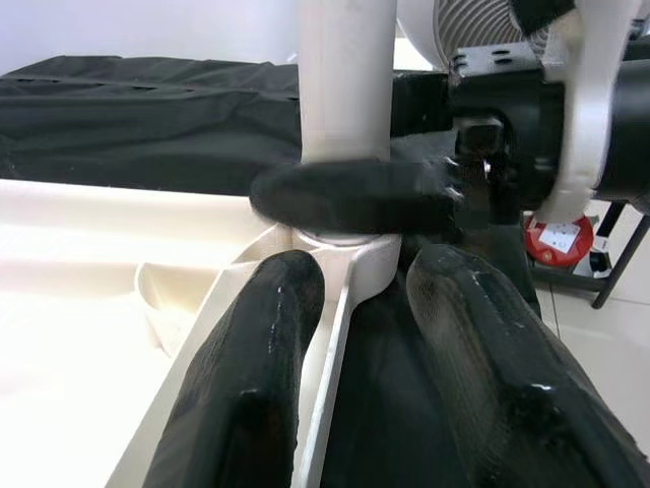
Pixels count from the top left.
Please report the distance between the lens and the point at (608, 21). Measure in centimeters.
10.0

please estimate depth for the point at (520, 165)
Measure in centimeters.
12.4

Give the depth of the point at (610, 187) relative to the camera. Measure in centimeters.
12.1

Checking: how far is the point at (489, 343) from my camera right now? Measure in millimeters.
62

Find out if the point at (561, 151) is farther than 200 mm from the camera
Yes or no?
No.

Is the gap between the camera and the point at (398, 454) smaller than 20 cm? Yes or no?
Yes.

